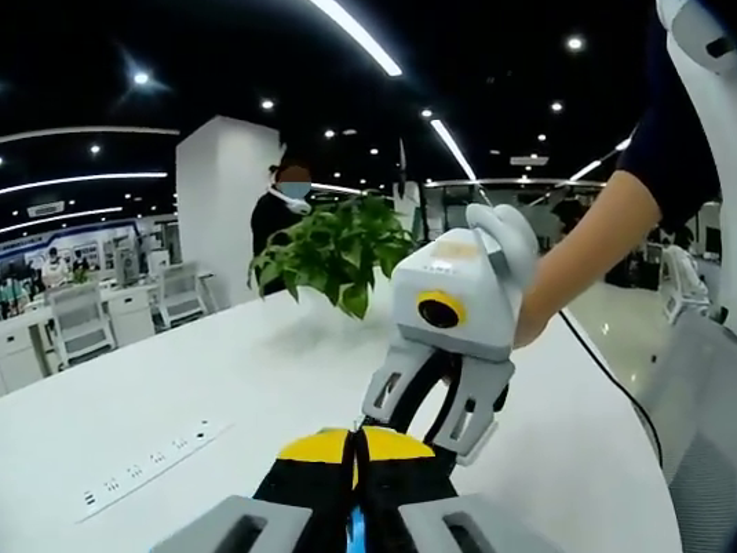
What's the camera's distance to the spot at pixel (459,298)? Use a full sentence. From where the picture was taken, the spot at pixel (459,298) is about 0.135 metres away.
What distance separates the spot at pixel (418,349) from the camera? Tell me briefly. The depth at the spot at pixel (418,349) is 0.183 metres.
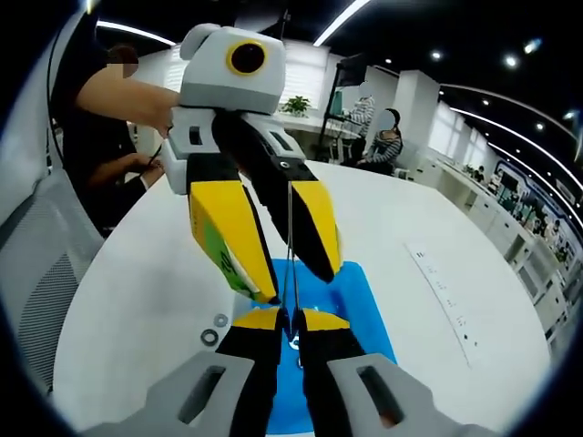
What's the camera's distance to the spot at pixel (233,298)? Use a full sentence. From where the picture was taken, the spot at pixel (233,298) is about 0.202 metres away.
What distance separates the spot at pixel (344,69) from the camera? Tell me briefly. The depth at the spot at pixel (344,69) is 1.314 metres.
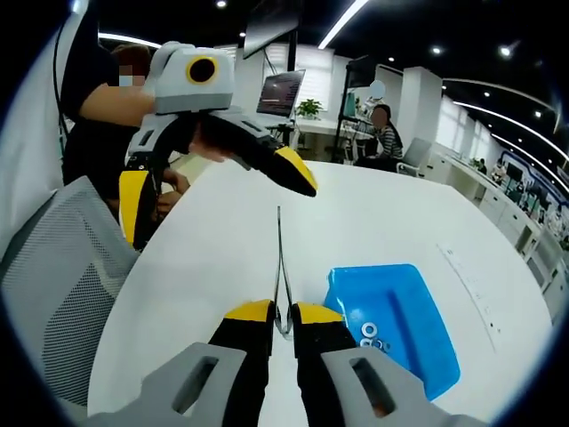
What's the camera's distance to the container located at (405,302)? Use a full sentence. From where the picture was taken, the container located at (405,302) is about 0.184 metres away.
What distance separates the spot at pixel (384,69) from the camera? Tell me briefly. The depth at the spot at pixel (384,69) is 2.831 metres.
